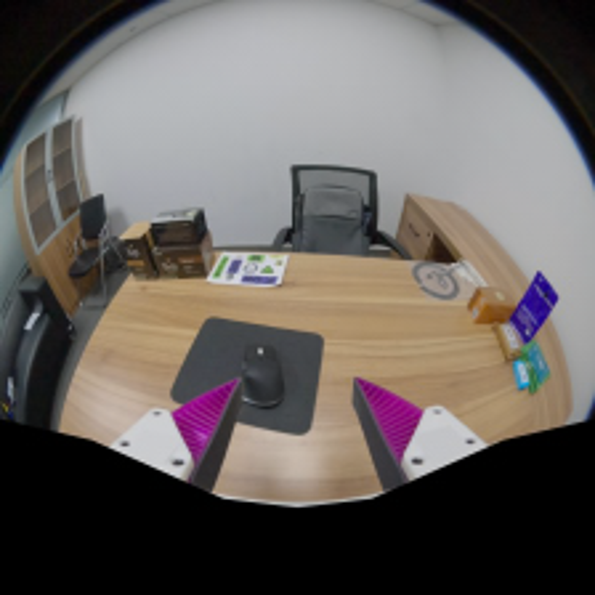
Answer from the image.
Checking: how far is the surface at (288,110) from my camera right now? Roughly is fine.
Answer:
117 cm
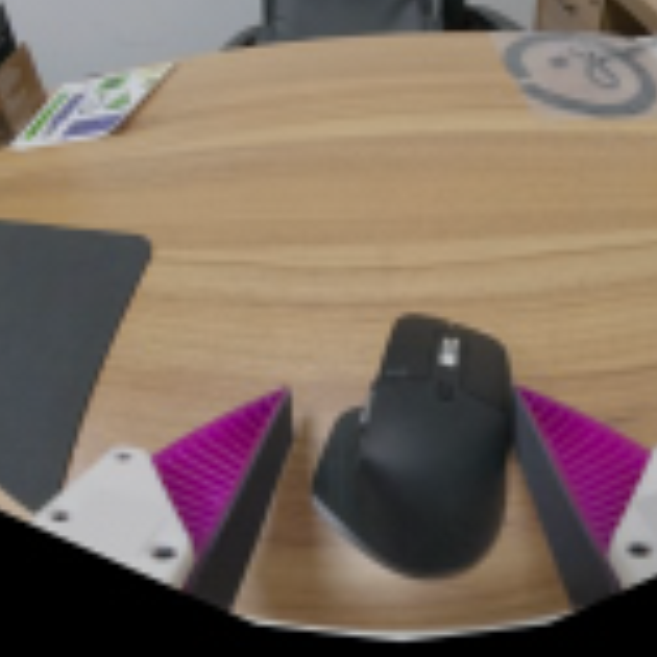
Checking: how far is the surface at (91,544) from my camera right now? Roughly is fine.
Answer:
7 cm
